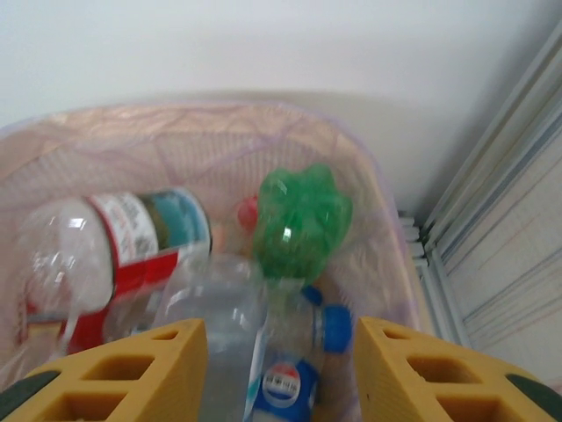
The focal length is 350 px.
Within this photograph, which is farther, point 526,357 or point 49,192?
point 526,357

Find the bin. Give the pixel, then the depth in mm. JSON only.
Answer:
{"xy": [176, 141], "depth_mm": 255}

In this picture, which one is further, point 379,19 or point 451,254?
point 451,254

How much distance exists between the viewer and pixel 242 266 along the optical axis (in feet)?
0.605

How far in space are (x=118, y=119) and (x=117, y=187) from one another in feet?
0.210

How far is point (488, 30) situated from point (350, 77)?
0.498 ft

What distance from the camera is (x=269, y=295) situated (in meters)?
0.242

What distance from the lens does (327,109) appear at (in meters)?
0.453

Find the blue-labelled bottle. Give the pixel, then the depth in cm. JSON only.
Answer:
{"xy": [282, 386], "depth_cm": 23.7}

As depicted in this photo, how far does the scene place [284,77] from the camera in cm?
41.4

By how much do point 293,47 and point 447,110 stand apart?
226 millimetres

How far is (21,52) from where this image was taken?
381 mm

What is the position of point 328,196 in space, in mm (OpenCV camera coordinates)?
(30, -7, 207)

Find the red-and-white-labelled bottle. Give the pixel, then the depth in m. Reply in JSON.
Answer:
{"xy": [132, 246], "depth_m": 0.178}

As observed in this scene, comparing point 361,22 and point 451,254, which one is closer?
point 361,22

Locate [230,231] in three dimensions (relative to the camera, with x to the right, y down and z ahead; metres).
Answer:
(-0.046, 0.022, 0.331)

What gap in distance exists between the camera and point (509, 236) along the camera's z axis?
41.6 cm

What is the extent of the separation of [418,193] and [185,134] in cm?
46.6

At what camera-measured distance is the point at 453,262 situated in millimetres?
528

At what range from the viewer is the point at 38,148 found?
22.6 cm
